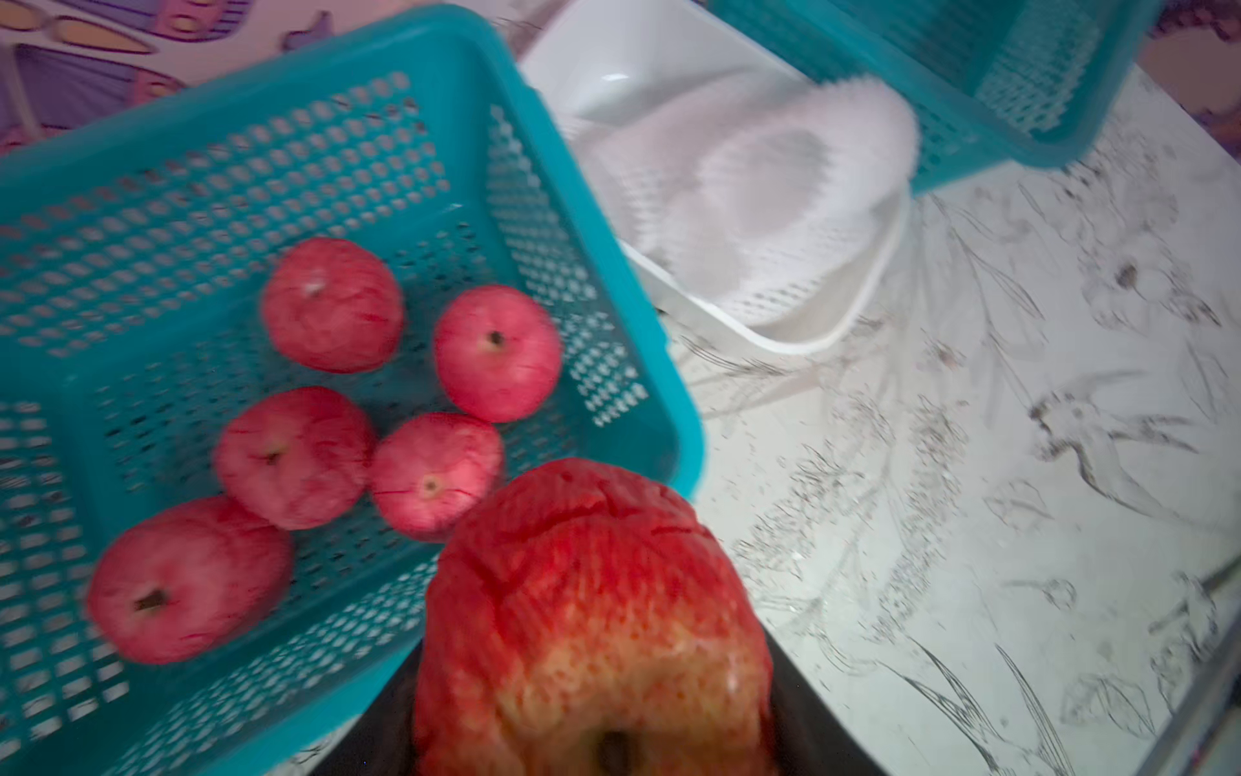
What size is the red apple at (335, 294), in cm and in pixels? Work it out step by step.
Physical span ≈ 6.6 cm
Edge pixels: (317, 369), (349, 242)
Span in pixels = √((349 − 317)² + (369 − 242)²) = 131 px
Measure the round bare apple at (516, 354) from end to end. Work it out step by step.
Physical span ≈ 6.5 cm
Edge pixels: (434, 354), (561, 354)
Span in pixels = 561 − 434 = 127 px
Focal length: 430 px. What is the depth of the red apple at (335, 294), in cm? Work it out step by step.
Distance from the camera = focal length × physical span ÷ span in pixels = 430 × 6.6 ÷ 131 = 21.7 cm
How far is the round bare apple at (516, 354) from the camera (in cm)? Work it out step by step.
Distance from the camera = focal length × physical span ÷ span in pixels = 430 × 6.5 ÷ 127 = 22.0 cm
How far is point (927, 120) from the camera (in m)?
0.257
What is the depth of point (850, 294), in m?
0.260
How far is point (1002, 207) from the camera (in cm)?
35.1
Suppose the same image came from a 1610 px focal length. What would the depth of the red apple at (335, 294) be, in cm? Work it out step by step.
Distance from the camera = focal length × physical span ÷ span in pixels = 1610 × 6.6 ÷ 131 = 81.1 cm
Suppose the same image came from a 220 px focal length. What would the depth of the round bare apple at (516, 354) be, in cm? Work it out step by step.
Distance from the camera = focal length × physical span ÷ span in pixels = 220 × 6.5 ÷ 127 = 11.3 cm
